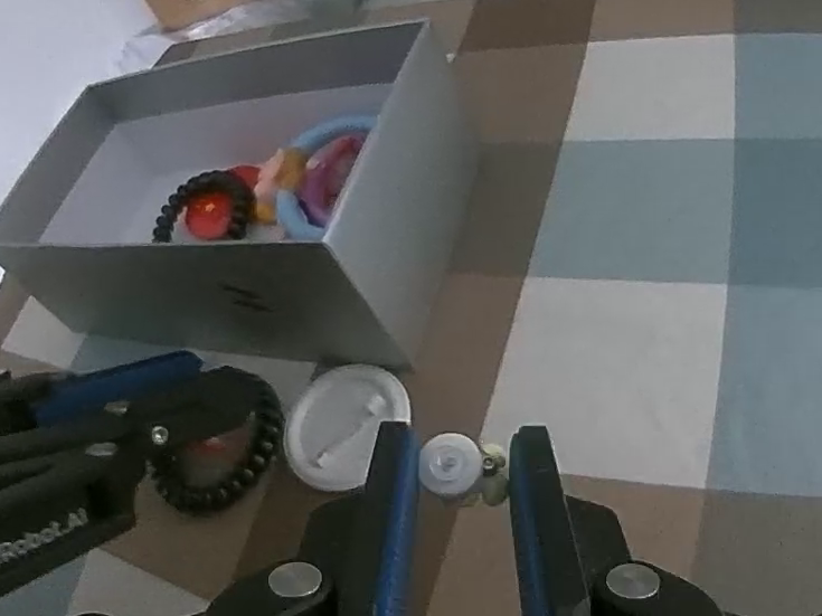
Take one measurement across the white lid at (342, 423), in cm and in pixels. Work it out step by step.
True size ≈ 4.2 cm
Opposite edges: (303, 479), (382, 369)
Apparent size = √((382 - 303)² + (479 - 369)²) = 135 px
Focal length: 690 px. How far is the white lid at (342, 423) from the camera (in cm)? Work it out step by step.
Depth = focal length × true size / apparent size = 690 × 4.2 / 135 = 21.5 cm
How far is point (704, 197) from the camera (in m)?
0.217
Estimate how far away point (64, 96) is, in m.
1.045
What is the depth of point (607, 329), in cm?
19.9
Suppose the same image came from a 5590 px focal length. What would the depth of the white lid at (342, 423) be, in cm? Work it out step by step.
Depth = focal length × true size / apparent size = 5590 × 4.2 / 135 = 173.9 cm
